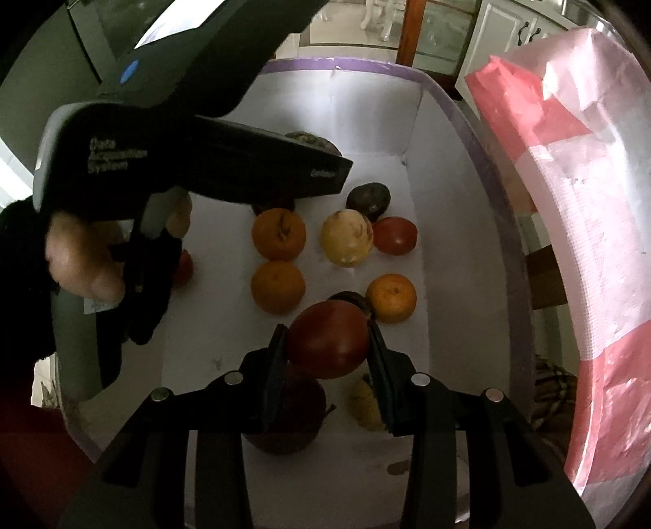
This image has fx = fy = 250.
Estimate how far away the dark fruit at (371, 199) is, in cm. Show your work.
True size ≈ 3.6 cm
Opposite edges: (352, 189), (387, 208)
Apparent size = √((387 − 352)² + (208 − 189)²) = 40 px
Depth = focal length × true size / apparent size = 250 × 3.6 / 40 = 22.5 cm
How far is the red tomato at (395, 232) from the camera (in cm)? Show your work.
True size ≈ 3.2 cm
Opposite edges: (395, 217), (395, 255)
Apparent size = 255 − 217 = 38 px
Depth = focal length × true size / apparent size = 250 × 3.2 / 38 = 21.1 cm
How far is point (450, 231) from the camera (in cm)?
16.6
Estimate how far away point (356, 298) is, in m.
0.177
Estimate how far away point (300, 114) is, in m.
0.222
